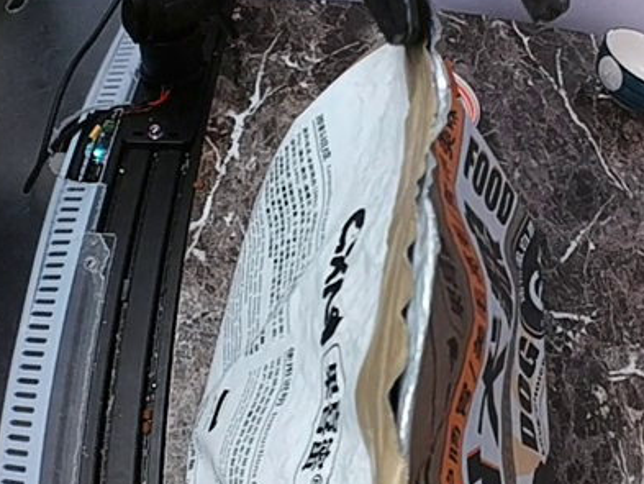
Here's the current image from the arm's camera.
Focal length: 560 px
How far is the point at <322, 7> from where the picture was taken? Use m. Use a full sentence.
The camera sees the point at <322, 7> at a depth of 0.641 metres.
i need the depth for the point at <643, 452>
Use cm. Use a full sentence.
Seen from the camera, the point at <643, 452> lies at a depth of 37.0 centimetres.
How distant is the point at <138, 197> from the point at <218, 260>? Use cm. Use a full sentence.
Measured in 3D, the distance from the point at <218, 260> to the point at <138, 197> is 9.7 centimetres.
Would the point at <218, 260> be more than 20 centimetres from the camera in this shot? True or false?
true
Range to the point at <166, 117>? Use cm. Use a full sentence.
The range from the camera to the point at <166, 117> is 51.0 centimetres.
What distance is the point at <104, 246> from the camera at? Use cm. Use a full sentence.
From the viewpoint of this photo, the point at <104, 246> is 43.7 centimetres away.
